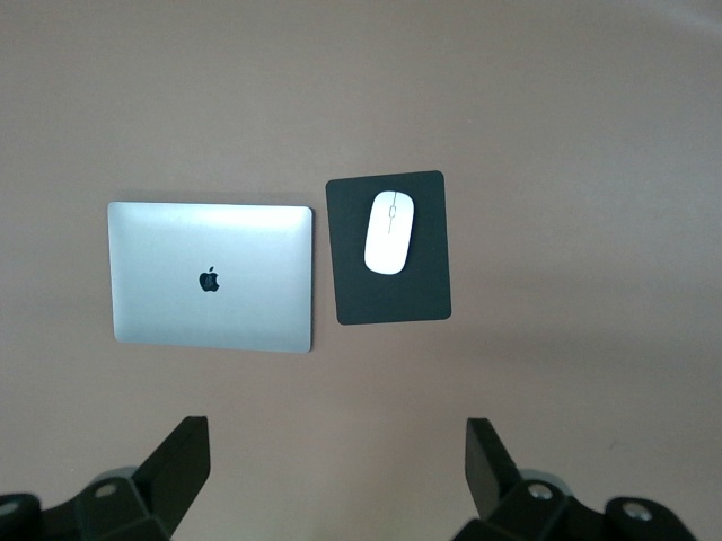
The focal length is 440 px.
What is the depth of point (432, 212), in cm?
60.5
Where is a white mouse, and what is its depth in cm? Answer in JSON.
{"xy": [392, 211], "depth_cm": 58.9}
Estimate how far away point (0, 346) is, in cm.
68.6
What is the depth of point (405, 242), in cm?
59.7
